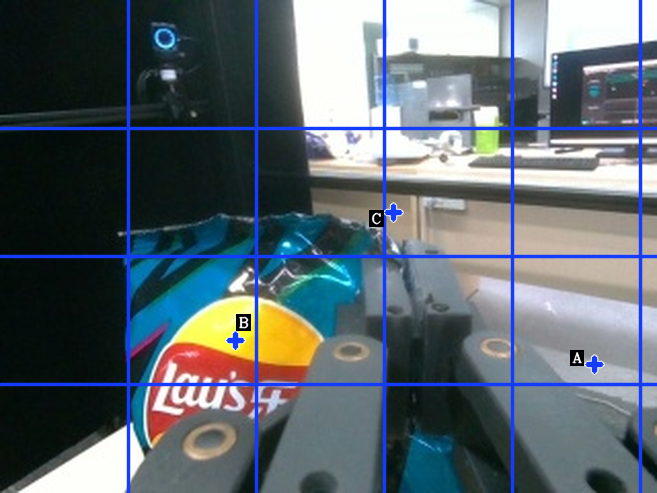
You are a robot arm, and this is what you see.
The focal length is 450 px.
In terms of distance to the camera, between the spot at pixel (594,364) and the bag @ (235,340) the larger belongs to the spot at pixel (594,364).
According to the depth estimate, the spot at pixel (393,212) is 1.82 m from the camera.
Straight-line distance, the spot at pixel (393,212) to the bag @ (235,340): 1.73 m.
